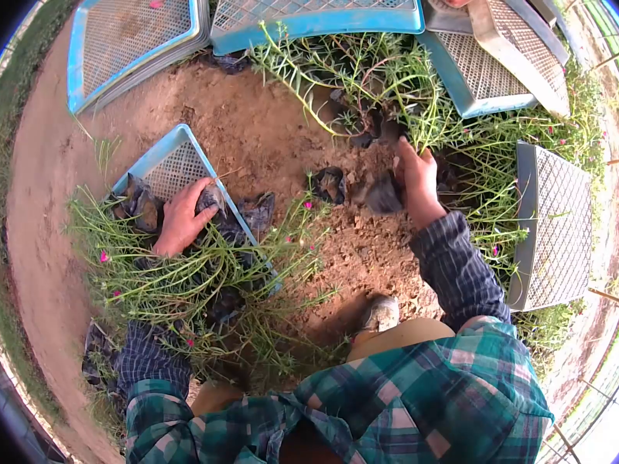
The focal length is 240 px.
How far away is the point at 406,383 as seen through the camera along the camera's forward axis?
6.39 inches

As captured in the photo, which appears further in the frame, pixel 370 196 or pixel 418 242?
pixel 370 196

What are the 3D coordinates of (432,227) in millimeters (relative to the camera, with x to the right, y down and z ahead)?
(183, -7, 323)

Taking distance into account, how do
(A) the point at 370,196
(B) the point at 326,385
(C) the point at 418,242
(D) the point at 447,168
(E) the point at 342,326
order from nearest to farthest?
(B) the point at 326,385 → (C) the point at 418,242 → (A) the point at 370,196 → (D) the point at 447,168 → (E) the point at 342,326

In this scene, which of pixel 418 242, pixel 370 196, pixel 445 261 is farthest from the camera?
pixel 370 196

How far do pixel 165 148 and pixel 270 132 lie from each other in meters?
0.245

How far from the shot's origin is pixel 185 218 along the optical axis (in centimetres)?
38.4

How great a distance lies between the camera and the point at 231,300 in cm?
49.5

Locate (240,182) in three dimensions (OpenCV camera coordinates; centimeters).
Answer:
(-15.2, -10.9, 50.6)

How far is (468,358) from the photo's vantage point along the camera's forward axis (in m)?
0.156

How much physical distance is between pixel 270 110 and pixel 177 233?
12.87 inches

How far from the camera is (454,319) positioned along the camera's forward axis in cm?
29.7

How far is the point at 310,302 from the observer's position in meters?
0.557

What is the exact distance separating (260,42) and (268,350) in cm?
55.8

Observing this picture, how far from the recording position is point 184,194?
0.406m

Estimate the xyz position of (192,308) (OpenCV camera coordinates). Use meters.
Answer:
(-0.177, 0.114, 0.317)

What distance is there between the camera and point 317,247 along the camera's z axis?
53.5cm

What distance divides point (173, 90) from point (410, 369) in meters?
0.703

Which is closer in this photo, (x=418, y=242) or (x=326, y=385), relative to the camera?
(x=326, y=385)

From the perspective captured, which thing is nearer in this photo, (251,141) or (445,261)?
(445,261)

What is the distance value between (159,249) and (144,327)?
0.133 meters

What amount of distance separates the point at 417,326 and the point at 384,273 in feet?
1.049

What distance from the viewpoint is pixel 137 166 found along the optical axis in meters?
0.412
